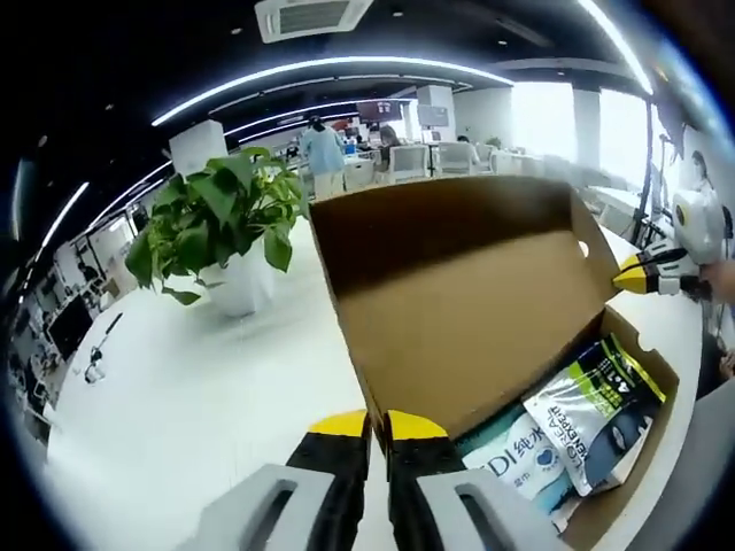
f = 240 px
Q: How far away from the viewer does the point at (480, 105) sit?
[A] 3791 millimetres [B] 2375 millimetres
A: A
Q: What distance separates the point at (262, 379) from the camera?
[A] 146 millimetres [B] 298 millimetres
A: B
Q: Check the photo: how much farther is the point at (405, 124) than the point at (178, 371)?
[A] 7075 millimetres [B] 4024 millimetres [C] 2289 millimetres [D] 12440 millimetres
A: B
